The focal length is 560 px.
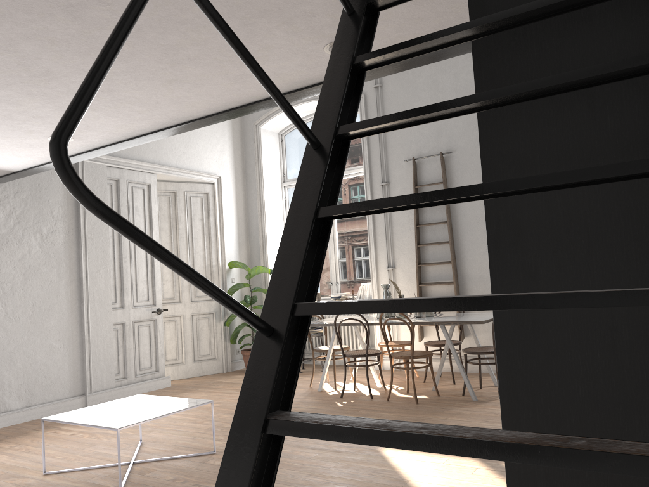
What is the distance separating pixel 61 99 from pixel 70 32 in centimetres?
99

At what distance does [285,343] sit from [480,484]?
2579 millimetres

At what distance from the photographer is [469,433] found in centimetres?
90

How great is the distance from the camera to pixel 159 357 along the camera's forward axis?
7302 millimetres

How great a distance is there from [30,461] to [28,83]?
9.38 feet

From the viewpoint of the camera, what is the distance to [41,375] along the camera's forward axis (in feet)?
19.5

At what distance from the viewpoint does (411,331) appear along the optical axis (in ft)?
18.0

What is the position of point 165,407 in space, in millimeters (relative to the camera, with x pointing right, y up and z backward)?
(-1161, -1158, -4094)

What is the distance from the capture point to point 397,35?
2879mm

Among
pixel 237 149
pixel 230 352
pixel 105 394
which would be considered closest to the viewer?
pixel 105 394

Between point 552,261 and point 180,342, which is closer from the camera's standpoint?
point 552,261

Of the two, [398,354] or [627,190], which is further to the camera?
[398,354]

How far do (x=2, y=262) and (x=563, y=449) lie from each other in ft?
20.0

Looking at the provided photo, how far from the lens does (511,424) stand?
165 centimetres

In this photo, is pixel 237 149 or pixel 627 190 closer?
pixel 627 190

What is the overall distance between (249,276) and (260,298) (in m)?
0.63

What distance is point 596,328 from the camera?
153 cm

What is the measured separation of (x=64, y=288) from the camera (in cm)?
626

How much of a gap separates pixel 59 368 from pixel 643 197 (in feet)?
20.1

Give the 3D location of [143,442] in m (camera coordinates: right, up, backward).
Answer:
(-1.50, -1.61, -4.67)

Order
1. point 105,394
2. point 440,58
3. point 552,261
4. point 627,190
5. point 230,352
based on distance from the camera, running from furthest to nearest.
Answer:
point 230,352
point 105,394
point 440,58
point 552,261
point 627,190

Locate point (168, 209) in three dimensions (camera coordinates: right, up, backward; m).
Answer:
(-2.22, 0.55, -8.02)

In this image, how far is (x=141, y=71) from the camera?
3.14m
